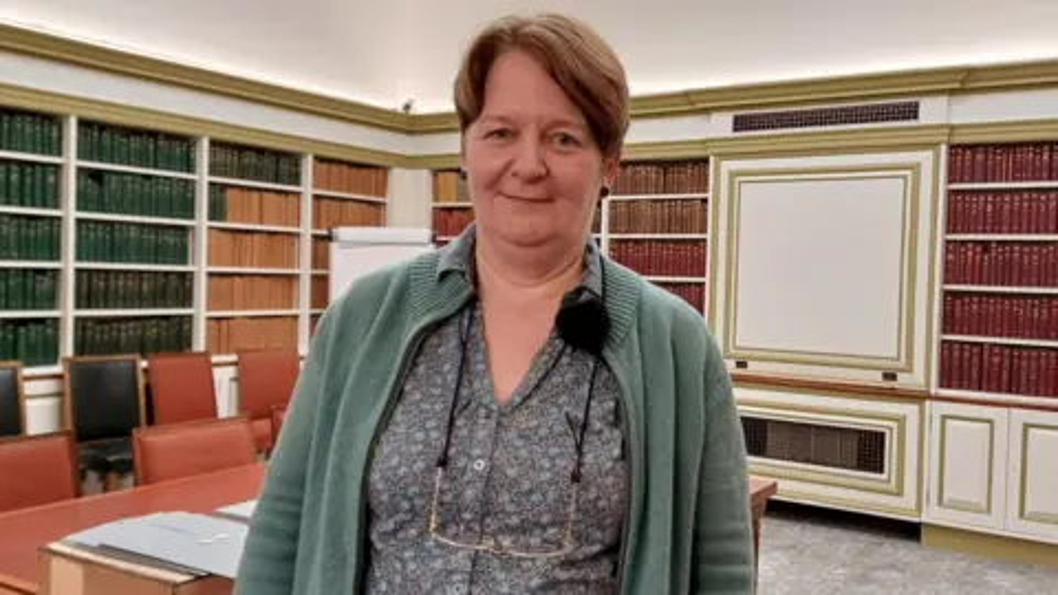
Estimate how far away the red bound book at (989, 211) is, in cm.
526.2
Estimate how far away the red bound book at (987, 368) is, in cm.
529.3
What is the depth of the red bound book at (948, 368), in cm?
539.8
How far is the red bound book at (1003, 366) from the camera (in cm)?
525.0
